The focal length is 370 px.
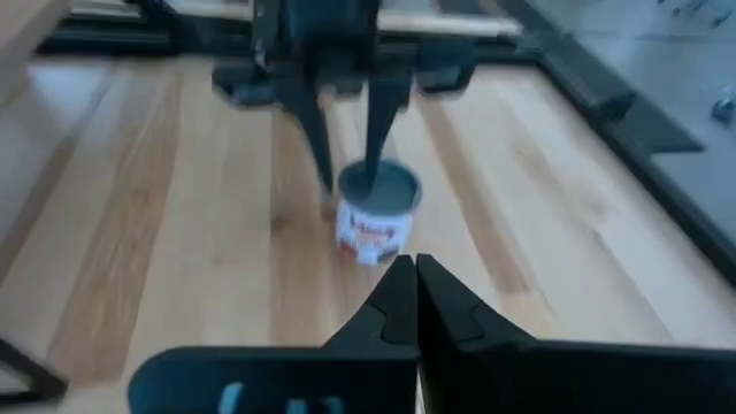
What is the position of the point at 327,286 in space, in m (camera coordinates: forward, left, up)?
(0.286, 0.037, -0.058)

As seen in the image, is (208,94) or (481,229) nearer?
(481,229)

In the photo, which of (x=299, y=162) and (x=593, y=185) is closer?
(x=299, y=162)

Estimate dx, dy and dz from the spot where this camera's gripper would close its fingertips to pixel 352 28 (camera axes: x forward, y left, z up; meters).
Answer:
(0.128, 0.025, 0.135)

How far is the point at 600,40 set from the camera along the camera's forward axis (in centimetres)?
291.0

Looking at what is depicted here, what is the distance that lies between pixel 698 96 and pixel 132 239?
10.934 ft

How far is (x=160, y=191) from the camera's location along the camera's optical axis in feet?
1.07

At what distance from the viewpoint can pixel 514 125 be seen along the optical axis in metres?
0.47

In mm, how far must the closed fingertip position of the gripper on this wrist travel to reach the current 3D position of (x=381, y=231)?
166

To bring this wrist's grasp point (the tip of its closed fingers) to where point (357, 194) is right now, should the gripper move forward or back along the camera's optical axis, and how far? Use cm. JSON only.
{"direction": "forward", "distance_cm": 16.4}

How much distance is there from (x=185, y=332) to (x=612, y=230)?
0.39 meters

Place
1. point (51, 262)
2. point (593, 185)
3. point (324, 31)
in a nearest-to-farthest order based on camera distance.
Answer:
point (324, 31) → point (51, 262) → point (593, 185)

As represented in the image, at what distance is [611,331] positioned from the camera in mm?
290

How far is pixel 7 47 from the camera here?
18.8 centimetres

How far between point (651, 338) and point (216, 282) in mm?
339

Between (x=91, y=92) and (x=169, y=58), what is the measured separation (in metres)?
0.10

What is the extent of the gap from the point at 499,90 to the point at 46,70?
56.1 centimetres

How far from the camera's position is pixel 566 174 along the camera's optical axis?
16.42 inches

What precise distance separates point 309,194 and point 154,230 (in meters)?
0.13

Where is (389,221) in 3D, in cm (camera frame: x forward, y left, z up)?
(26.7, -1.0, -0.8)

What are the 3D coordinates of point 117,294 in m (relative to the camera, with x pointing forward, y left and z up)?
(0.259, 0.181, -0.059)

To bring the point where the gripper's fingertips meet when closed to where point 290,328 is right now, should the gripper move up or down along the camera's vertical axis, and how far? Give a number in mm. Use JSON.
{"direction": "down", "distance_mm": 64}

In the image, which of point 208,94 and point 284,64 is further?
point 208,94

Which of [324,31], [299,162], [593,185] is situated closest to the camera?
[324,31]

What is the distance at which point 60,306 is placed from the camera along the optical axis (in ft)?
0.82

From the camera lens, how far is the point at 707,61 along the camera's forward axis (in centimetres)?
289.7

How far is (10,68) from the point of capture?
0.620 feet
